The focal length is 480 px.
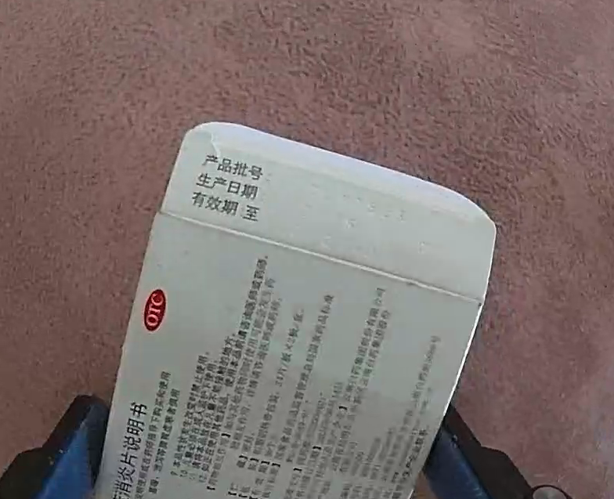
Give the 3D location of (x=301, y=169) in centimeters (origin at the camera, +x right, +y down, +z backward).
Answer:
(-0.1, -1.6, -9.5)

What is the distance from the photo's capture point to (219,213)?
0.09m

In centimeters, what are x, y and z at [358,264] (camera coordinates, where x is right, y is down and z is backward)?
(1.0, 0.3, -9.6)

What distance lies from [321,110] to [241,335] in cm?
6.4

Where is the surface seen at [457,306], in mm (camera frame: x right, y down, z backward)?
(32, 12, -98)

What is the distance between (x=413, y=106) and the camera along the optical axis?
5.06 inches

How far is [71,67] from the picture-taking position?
0.372ft

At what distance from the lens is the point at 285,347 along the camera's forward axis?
0.313 feet

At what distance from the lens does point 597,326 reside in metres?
0.14

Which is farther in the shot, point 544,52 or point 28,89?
point 544,52

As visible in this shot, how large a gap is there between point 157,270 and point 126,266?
1.20 inches

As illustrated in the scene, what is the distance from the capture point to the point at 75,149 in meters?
0.12

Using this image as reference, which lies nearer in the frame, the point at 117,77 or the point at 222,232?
the point at 222,232

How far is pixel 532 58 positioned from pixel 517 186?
42 millimetres

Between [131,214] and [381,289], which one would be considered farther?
[131,214]

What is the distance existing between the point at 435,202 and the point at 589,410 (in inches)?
3.95

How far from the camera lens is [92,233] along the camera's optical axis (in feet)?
0.38

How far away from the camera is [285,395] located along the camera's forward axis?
0.10 m

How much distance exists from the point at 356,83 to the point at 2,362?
0.409 feet

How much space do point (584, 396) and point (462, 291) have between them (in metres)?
0.08

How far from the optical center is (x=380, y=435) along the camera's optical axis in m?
0.10
